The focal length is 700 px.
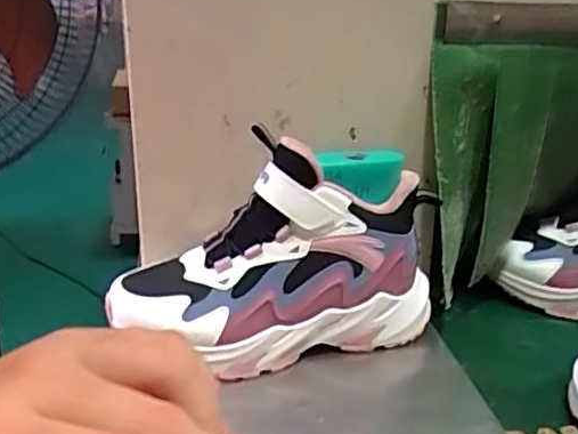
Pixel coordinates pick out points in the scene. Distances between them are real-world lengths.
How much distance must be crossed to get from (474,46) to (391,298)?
0.197m

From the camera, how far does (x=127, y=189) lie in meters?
2.303

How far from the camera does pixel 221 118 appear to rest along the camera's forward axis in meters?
0.507

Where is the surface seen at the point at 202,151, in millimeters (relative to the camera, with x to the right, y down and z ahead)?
(-68, -51, 547)

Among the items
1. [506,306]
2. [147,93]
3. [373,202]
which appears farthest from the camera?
[506,306]

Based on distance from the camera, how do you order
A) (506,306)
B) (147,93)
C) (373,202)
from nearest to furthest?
(373,202) → (147,93) → (506,306)

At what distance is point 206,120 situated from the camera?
521mm

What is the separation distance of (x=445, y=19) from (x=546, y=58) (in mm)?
83

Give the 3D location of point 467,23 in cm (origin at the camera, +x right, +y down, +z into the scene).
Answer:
(13.5, -14.6, 52.2)

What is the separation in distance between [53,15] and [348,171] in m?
0.517

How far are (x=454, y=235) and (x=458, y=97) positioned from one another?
0.108 m

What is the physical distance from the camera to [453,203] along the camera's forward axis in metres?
0.535

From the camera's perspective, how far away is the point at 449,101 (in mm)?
519

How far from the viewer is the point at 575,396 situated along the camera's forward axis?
48.0cm

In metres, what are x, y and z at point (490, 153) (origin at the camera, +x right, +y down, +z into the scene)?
(0.163, -0.051, 0.558)

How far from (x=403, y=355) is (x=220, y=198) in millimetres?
188

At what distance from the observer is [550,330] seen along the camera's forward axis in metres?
0.605

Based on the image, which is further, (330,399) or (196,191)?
(196,191)

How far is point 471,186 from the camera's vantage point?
56.6 centimetres

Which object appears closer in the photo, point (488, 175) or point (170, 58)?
point (170, 58)

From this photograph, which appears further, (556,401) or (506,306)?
(506,306)

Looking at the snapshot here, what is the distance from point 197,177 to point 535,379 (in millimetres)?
307

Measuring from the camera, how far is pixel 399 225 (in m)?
0.498
